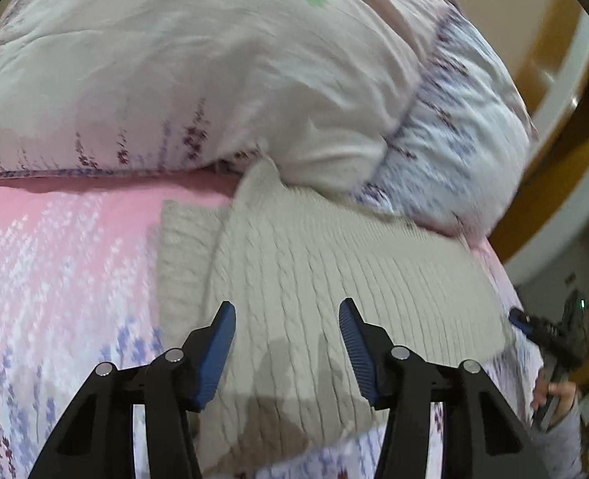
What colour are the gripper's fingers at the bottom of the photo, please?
Black or dark grey
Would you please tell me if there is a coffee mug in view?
No, there isn't one.
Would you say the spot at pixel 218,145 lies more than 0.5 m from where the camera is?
No.
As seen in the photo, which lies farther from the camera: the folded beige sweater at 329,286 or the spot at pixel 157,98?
The folded beige sweater at 329,286.
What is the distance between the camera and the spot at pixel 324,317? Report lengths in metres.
0.180 m.
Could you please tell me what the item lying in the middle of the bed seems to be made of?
It seems to be made of soft, knitted or ribbed fabric.
